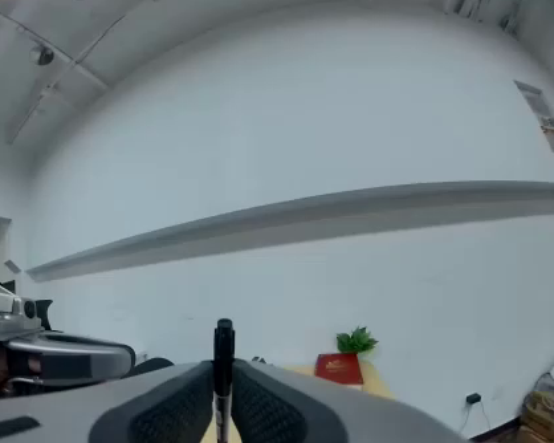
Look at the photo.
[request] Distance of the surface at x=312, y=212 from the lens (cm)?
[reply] That's 102.8 cm.
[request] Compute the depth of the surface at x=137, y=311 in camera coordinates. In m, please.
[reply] 1.009 m or so.
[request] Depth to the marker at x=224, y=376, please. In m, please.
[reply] Looks like 0.090 m.
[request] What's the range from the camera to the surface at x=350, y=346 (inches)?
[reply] The depth is 32.1 in.
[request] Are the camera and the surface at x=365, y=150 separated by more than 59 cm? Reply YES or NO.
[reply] YES
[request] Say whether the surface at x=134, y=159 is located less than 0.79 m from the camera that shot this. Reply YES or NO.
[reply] NO
